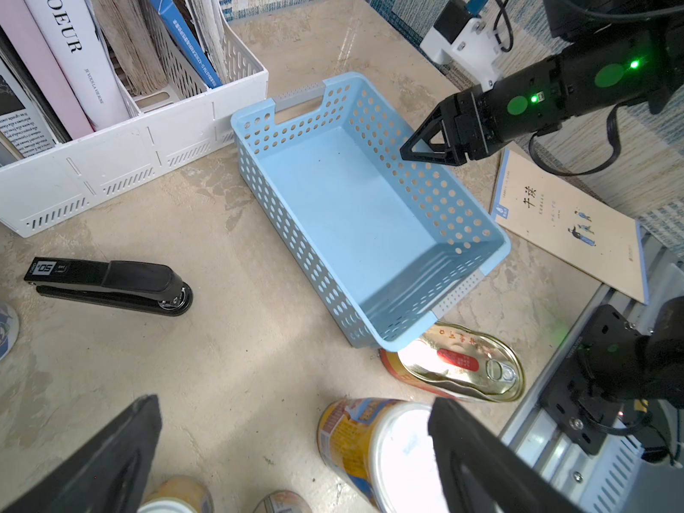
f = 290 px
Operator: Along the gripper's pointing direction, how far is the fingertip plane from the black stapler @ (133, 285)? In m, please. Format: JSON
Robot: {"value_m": 0.159}
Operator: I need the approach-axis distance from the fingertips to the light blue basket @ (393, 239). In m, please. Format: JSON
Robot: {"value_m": 0.302}
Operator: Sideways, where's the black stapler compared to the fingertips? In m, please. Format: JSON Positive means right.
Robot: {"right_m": -0.151}
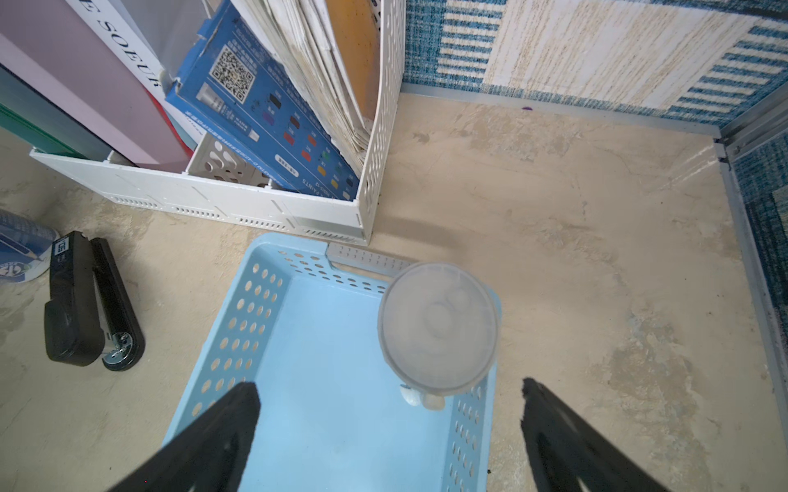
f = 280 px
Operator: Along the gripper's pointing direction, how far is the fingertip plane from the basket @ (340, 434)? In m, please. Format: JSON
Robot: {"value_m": 0.095}
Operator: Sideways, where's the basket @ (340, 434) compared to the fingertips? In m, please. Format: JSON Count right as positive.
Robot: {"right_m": -0.047}
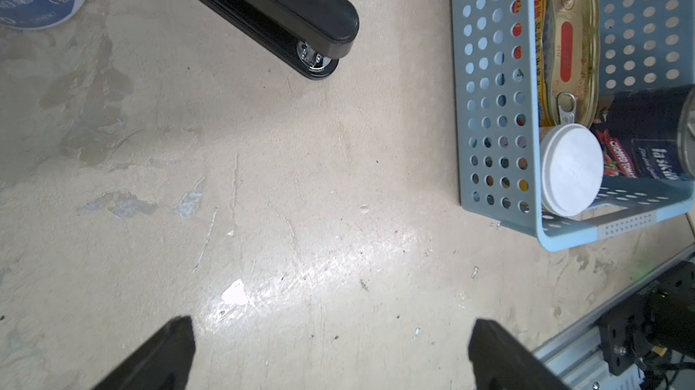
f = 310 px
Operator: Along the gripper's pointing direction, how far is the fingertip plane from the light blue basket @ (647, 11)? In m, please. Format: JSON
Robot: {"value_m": 0.273}
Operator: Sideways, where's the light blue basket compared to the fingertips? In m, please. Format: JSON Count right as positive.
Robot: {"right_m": 0.311}
